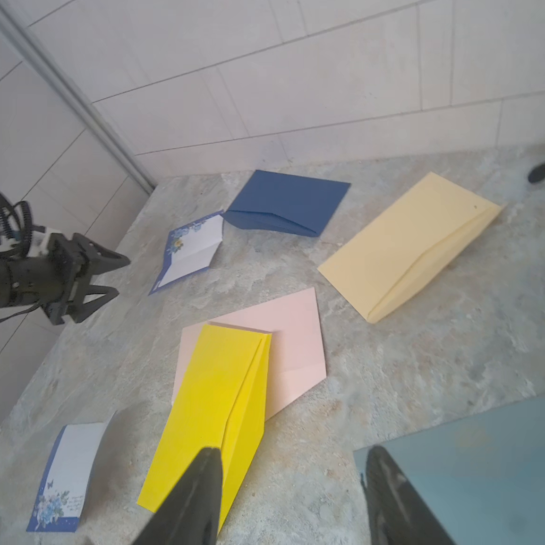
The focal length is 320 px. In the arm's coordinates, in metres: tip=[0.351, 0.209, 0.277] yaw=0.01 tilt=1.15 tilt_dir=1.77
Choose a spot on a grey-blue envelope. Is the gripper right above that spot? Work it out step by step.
Grey-blue envelope: pixel (537, 468)
Where the gripper would land: (400, 515)
Error right in the picture ≈ 0.120 m
Error up in the picture ≈ 0.031 m
Picture right, in the arm's axes = (cos(yaw), sin(yaw)) = (cos(0.01), sin(0.01)) = (1.000, 0.010)
Picture up, in the arm's axes = (-sin(yaw), cos(yaw)) = (-0.010, 1.000)
Move = error right × picture right + error up × picture up = 0.120 × (1.000, 0.010) + 0.031 × (-0.010, 1.000) = (0.120, 0.032) m
Target = tip + move = (0.351, 0.209) + (0.120, 0.032) = (0.471, 0.241) m
Distance to move = √(0.120² + 0.032²) = 0.124 m
Lined up (within 0.02 m)? 0.124 ≥ 0.02, so no
